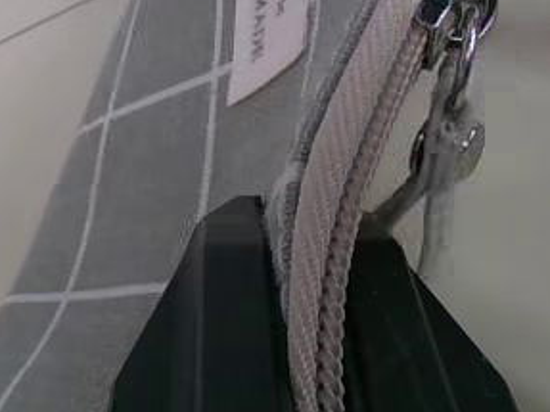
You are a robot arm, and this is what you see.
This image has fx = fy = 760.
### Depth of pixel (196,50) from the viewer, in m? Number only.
0.145

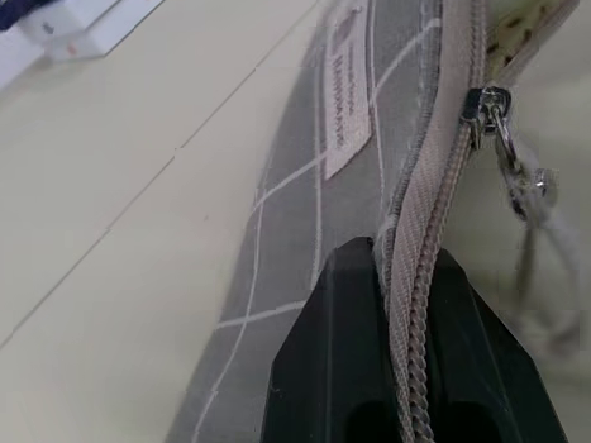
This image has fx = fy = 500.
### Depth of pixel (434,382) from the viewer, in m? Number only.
0.060

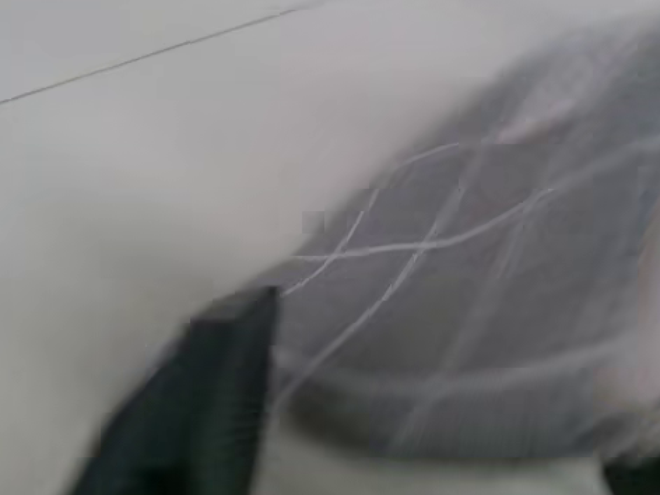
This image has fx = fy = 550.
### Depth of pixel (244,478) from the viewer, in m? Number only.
0.080

